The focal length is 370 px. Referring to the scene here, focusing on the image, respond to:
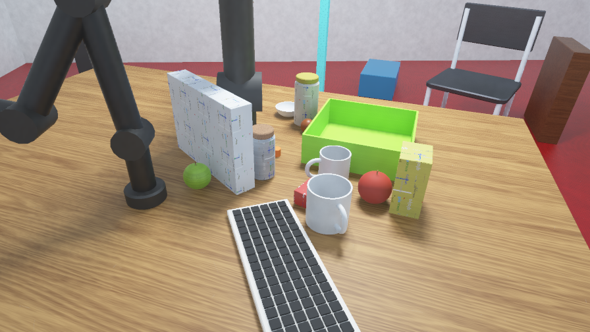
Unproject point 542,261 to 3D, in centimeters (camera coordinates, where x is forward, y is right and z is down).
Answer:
(66.6, 44.9, 17.3)

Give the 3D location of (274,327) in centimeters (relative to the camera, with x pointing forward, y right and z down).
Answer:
(52.1, -2.8, 22.9)

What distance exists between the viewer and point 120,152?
69.7 cm

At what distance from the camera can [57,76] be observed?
60.6 cm

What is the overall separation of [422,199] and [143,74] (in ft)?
4.148

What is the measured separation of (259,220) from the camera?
71.9 centimetres

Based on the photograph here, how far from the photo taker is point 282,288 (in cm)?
58.3

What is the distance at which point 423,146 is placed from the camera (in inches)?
29.56

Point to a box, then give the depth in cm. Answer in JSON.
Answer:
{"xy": [214, 128], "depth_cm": 79.2}

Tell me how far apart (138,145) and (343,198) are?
39.5cm

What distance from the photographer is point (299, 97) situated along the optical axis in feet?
3.517

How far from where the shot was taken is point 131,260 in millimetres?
644

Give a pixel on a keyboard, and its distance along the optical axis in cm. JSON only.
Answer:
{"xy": [286, 272], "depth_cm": 61.2}

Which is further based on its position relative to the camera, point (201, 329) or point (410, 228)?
point (410, 228)

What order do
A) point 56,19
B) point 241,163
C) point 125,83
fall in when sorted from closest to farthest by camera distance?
1. point 56,19
2. point 125,83
3. point 241,163

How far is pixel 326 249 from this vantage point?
68.0 cm

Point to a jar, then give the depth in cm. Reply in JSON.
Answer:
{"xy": [305, 97], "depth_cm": 106.3}

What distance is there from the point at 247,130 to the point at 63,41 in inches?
13.56

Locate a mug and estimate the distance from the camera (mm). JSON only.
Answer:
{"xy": [330, 164], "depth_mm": 815}

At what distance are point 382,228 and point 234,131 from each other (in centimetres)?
35.5

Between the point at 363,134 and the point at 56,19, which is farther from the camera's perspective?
the point at 363,134
